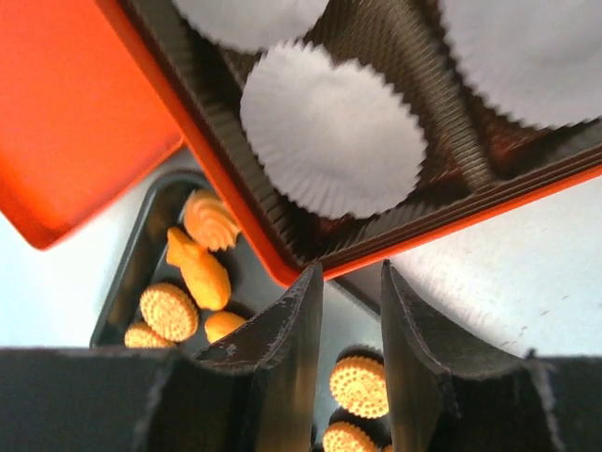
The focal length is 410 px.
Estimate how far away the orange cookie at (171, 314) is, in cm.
30.3
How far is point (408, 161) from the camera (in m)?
0.202
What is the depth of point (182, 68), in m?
0.198
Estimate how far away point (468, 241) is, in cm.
22.5
